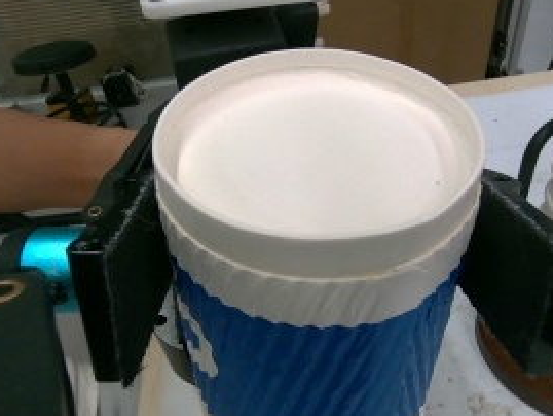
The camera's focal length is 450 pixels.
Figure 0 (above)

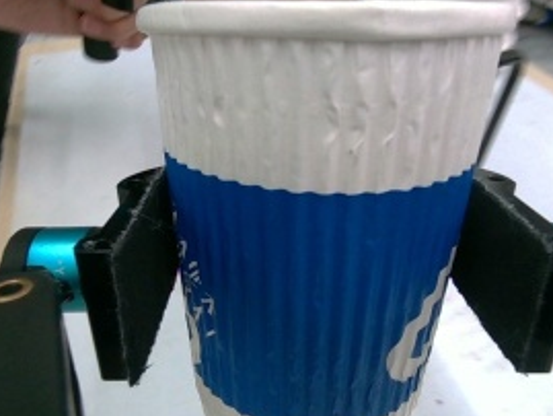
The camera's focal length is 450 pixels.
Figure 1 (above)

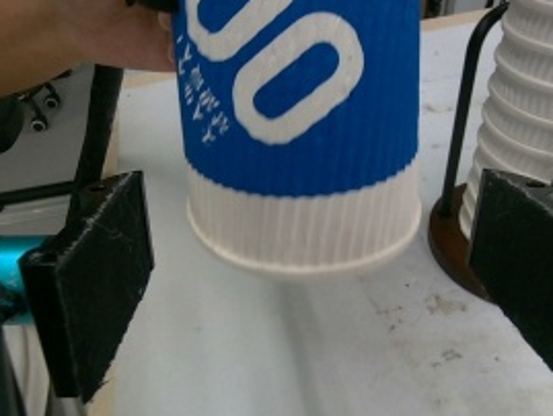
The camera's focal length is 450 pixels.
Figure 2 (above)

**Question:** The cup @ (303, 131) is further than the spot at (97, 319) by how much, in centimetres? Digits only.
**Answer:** 2.3

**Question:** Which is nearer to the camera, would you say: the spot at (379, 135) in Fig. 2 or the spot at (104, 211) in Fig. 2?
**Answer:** spot at (104, 211) in Fig. 2

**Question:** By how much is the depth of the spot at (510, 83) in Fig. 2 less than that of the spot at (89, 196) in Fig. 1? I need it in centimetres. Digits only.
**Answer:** 12.1

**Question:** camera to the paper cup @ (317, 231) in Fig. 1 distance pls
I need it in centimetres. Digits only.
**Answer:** 6.4

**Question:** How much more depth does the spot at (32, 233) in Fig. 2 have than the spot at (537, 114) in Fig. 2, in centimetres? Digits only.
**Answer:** 109.4

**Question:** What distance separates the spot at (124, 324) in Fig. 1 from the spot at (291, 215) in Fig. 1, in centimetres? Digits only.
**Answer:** 3.2

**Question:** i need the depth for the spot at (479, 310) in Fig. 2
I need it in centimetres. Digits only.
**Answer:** 23.3

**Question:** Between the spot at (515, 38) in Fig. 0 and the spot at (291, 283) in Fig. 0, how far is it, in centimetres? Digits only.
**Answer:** 226.2

